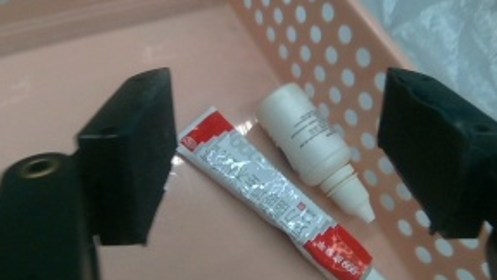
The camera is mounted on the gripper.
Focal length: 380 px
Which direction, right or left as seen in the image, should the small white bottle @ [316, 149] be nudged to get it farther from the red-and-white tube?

right

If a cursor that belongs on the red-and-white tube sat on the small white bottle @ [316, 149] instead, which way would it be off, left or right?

right

